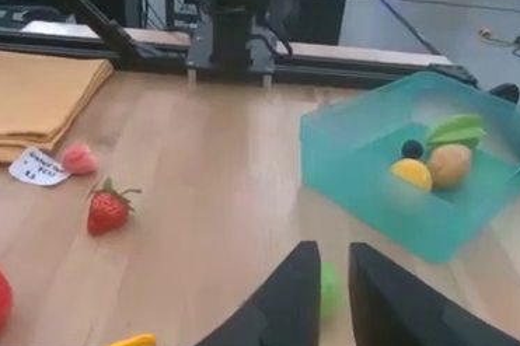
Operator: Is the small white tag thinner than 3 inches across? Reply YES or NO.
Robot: YES
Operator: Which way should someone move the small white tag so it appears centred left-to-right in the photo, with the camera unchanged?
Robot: right
